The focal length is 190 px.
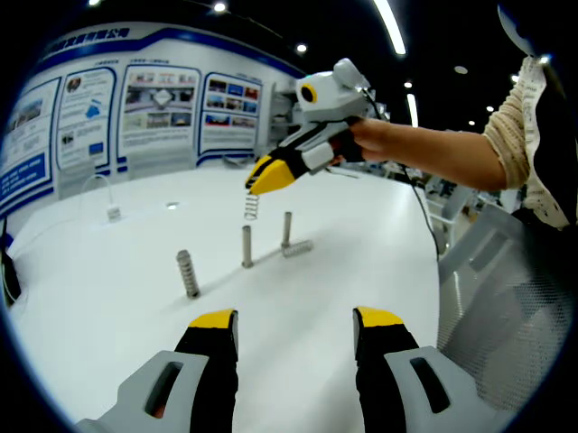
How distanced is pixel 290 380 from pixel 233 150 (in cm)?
267.4

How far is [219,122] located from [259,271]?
2.419m

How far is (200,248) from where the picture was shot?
27.6 centimetres

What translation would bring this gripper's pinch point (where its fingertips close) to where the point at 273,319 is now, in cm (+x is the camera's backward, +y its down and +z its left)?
(-5.8, 4.0, 2.2)

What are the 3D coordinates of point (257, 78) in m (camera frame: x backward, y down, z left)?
(-2.219, -2.091, 0.491)

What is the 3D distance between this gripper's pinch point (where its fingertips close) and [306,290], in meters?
0.108

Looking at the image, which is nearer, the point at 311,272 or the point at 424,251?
the point at 311,272

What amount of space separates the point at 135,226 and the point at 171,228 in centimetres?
9.2

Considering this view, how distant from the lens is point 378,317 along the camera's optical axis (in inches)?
3.33

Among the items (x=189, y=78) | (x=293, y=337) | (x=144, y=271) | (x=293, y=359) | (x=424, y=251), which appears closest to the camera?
(x=293, y=359)

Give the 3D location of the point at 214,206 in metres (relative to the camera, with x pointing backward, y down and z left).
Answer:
(-0.457, -0.038, 0.194)

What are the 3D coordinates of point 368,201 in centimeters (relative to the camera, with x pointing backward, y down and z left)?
(-65.5, -7.1, -28.2)

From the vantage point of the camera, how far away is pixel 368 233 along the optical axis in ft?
1.289

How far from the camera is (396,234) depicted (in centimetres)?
40.3

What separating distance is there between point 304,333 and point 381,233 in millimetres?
317

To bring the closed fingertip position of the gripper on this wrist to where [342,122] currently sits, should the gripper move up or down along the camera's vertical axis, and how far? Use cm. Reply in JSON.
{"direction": "up", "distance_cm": 17.1}

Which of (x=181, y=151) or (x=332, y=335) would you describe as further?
(x=181, y=151)

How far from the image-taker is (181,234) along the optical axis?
12.18 inches

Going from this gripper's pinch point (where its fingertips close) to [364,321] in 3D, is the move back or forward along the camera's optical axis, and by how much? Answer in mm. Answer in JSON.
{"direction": "back", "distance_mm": 32}

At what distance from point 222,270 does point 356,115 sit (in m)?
0.259

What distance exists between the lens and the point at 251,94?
2.262 m

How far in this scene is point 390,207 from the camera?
627 mm

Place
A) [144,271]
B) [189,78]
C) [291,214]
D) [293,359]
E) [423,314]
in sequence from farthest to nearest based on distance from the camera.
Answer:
[189,78] > [291,214] > [144,271] > [423,314] > [293,359]

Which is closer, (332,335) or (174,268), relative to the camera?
(332,335)

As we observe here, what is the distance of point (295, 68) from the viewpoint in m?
2.689

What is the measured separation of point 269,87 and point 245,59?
2.130ft

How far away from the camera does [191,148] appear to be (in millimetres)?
979
